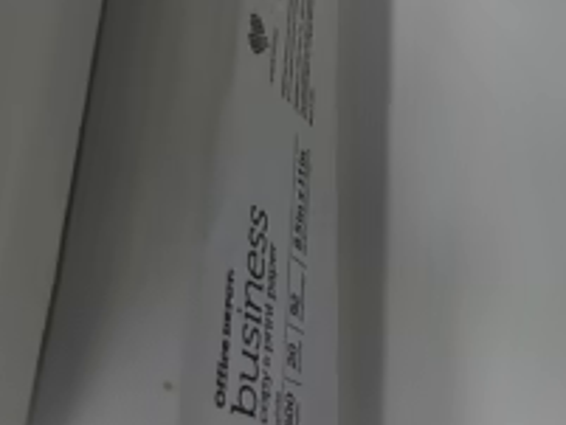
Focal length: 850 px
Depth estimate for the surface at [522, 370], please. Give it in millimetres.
The surface at [522, 370] sits about 170 mm away.

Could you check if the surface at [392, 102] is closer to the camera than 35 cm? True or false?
true

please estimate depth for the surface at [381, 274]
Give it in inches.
The surface at [381, 274] sits about 8 in away.

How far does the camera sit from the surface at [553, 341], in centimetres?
Somewhere near 17 cm.

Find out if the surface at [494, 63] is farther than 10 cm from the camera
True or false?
true

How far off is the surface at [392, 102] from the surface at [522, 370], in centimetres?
7 cm

